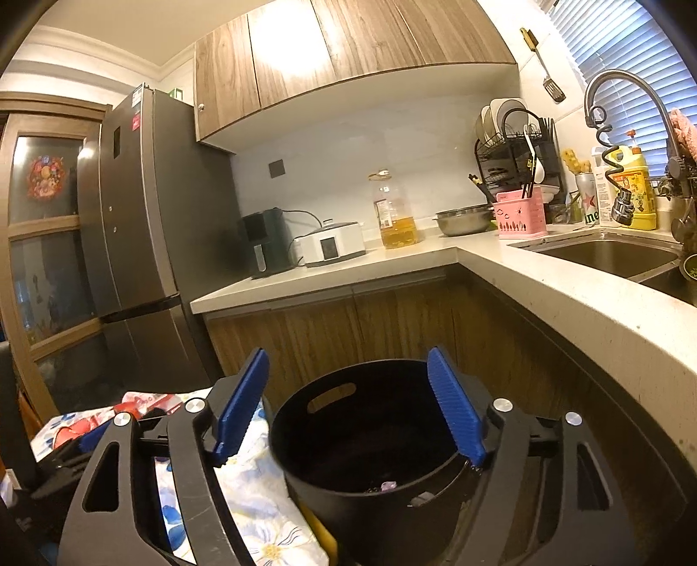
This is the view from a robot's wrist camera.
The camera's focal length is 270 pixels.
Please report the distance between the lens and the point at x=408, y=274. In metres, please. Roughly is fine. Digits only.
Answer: 0.80
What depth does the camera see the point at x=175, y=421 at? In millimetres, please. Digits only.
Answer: 67
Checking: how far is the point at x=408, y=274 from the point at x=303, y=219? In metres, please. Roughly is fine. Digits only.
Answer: 0.77
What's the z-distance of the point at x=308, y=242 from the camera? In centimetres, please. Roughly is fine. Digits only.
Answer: 109
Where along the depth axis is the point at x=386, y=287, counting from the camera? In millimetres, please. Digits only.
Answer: 820
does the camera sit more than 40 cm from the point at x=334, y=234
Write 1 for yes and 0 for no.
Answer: 1
